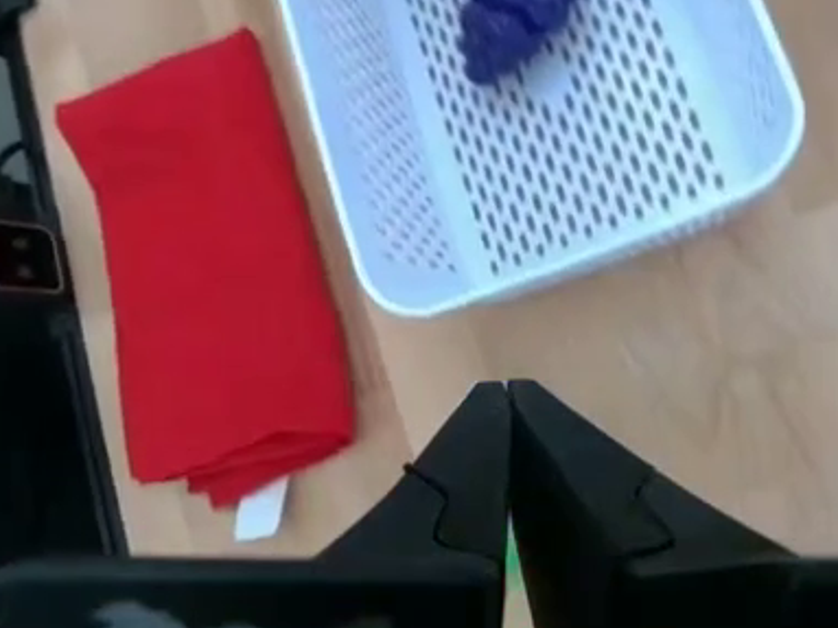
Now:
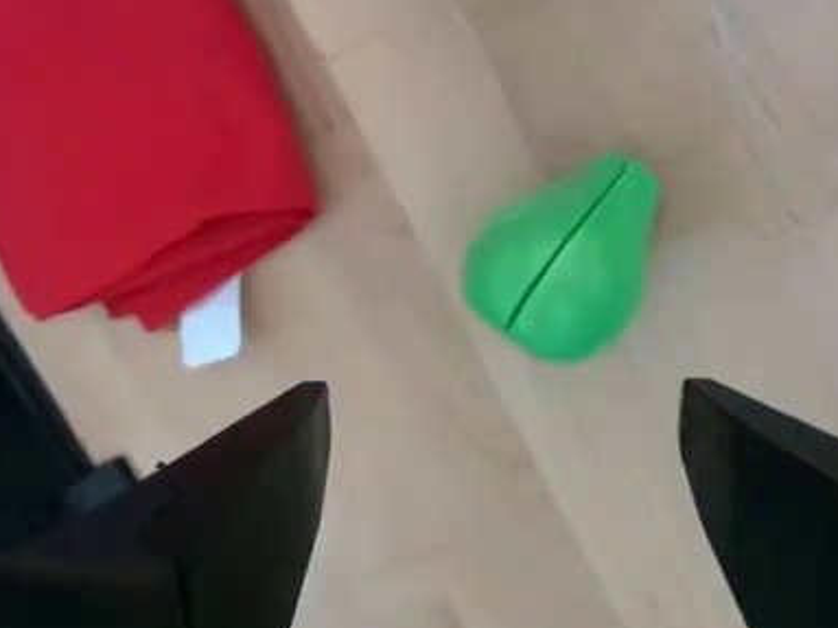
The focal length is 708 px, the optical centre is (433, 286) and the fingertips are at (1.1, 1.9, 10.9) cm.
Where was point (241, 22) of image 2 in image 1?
[330, 307]
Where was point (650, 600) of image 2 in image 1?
out of view
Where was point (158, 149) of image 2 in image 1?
[255, 379]
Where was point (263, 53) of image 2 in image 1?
[338, 323]
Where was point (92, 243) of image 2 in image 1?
[194, 434]
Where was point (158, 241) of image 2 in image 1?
[239, 441]
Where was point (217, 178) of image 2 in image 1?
[289, 405]
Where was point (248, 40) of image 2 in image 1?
[331, 319]
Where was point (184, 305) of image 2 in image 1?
[244, 492]
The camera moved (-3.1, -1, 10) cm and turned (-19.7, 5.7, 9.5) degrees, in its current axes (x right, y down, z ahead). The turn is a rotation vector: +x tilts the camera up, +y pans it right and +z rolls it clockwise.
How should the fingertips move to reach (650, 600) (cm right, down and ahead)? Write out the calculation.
Same point in image 1: out of view, so can't triangulate
Depth by eye: about 25.5 cm
Right of the camera = (x - centre x) * depth / focal length = (650 - 433) * 25.5 / 708 = 7.8 cm
Down from the camera = (y - centre y) * depth / focal length = (600 - 286) * 25.5 / 708 = 11.3 cm
Offset = (right, down, depth) - fingertips = (7.8, 11.3, 25.5) - (1.1, 1.9, 10.9) = (6.7, 9.4, 14.6) cm
Is that point where the fingertips would close? no
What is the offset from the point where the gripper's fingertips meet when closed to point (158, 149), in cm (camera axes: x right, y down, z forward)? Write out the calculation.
Same point in image 1: (255, 379)
Lens distortion: small, but the shift is too small to rely on once the turn is undone
Depth by eye: about 23.8 cm
Right of the camera = (x - centre x) * depth / focal length = (158 - 433) * 23.8 / 708 = -9.2 cm
Down from the camera = (y - centre y) * depth / focal length = (149 - 286) * 23.8 / 708 = -4.6 cm
Offset = (right, down, depth) - fingertips = (-9.2, -4.6, 23.8) - (1.1, 1.9, 10.9) = (-10.3, -6.5, 12.9) cm
Is that point where the fingertips would close? no
